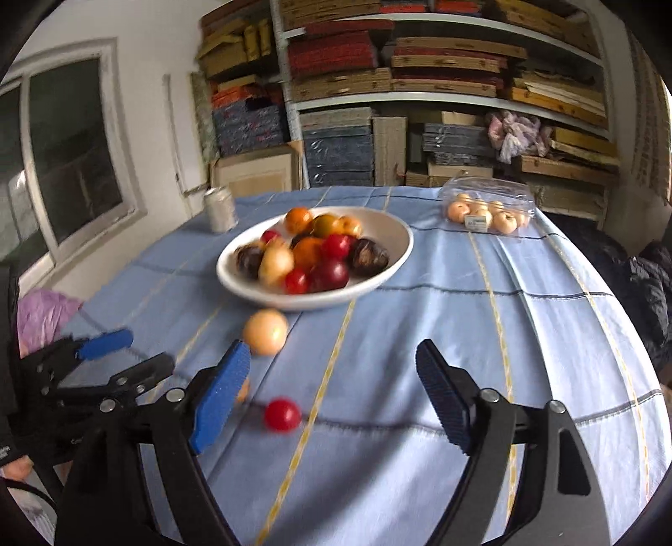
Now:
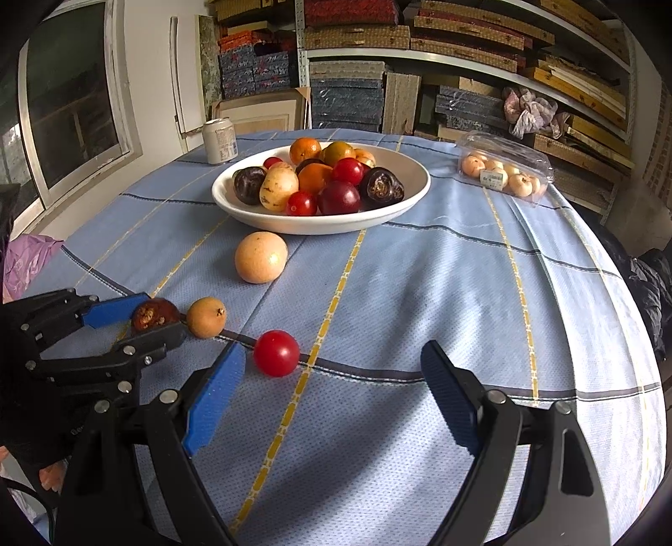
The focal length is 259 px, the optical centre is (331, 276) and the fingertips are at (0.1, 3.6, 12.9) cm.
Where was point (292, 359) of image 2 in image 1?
[296, 417]
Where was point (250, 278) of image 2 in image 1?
[257, 351]
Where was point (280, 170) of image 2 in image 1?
[276, 247]
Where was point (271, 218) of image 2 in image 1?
[271, 296]
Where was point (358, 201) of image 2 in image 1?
[346, 275]
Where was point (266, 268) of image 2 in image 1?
[270, 342]
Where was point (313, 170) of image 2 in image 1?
[305, 247]
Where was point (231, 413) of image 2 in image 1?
[249, 462]
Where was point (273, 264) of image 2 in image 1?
[276, 339]
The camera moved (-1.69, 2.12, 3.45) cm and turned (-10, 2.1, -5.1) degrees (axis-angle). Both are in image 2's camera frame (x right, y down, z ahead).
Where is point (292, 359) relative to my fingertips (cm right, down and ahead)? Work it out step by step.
Match in image 1: (296, 417)
Lens distortion: too large to triangulate
Estimated depth ≈ 13.5 cm
Right of the camera ≈ -2.2 cm
Down from the camera ≈ 4.5 cm
From the fingertips = (right, down, depth) - fingertips = (-2.2, 4.5, 13.5) - (0.1, 3.6, 12.9) = (-2.3, 0.9, 0.6) cm
Would the fingertips close on that exact spot? maybe
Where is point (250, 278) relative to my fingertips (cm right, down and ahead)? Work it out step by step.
Match in image 1: (257, 351)
Lens distortion: too large to triangulate
Estimated depth ≈ 18.8 cm
Right of the camera ≈ -6.2 cm
Down from the camera ≈ 0.1 cm
From the fingertips = (right, down, depth) - fingertips = (-6.2, 0.1, 18.8) - (0.1, 3.6, 12.9) = (-6.3, -3.5, 5.9) cm
Would the fingertips close on that exact spot? no
